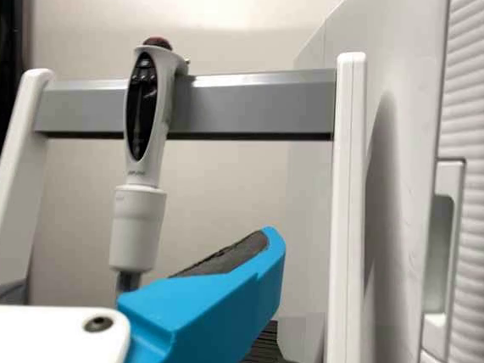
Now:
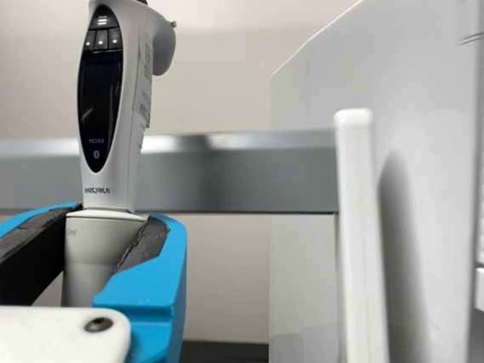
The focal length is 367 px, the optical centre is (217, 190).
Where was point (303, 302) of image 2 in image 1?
[309, 252]
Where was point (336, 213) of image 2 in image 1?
[332, 137]
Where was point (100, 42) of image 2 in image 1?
moved
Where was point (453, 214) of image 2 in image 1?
[425, 127]
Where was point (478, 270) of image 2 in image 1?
[439, 166]
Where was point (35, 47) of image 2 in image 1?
[83, 39]
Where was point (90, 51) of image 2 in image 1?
moved
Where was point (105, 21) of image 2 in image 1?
moved
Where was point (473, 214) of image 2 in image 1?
[438, 122]
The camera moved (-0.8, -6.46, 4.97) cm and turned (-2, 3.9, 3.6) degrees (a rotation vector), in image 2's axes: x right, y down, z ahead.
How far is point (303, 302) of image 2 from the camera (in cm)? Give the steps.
Match in image 1: (309, 252)
Lens distortion: small
Corrected for the turn = (309, 252) rotated by (2, -3.9, -3.6) degrees = (286, 233)
Parallax in y = 233 - 302 = -69 px
Pixels from centre = 233 - 190 = 43 px
Depth = (focal length × move down - pixels from centre × move ahead) / parallax = (367 × (-6.46) - 43 × 4.97) / (-69) = (-2370.82 - 213.71) / (-69) = -2584.53 / (-69) = 37.5 cm
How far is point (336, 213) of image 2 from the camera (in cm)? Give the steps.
Match in image 1: (332, 137)
Lens distortion: small
Corrected for the turn = (332, 137) rotated by (2, -3.9, -3.6) degrees = (302, 119)
Parallax in y = 119 - 213 = -94 px
Pixels from centre = 119 - 190 = -71 px
Depth = (focal length × move down - pixels from centre × move ahead) / parallax = (367 × (-6.46) - (-71) × 4.97) / (-94) = (-2370.82 - (-352.87)) / (-94) = -2017.95 / (-94) = 21.5 cm
